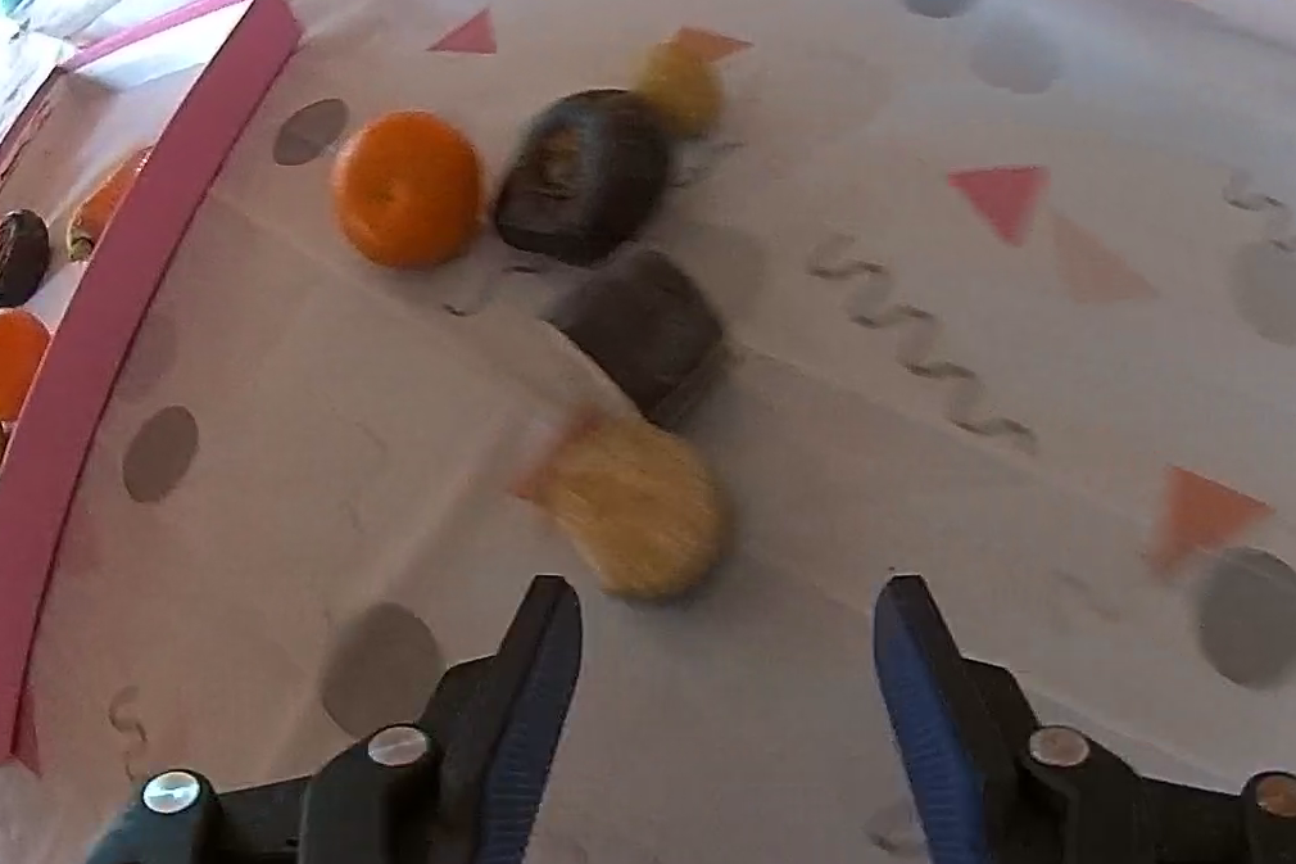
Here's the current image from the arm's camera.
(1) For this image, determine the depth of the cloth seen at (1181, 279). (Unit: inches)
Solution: 6.8 inches
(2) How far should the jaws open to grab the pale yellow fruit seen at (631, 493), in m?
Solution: 0.028 meters
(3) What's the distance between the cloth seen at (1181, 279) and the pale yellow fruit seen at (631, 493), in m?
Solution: 0.141 meters
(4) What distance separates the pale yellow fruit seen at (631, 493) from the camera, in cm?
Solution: 14.2 centimeters
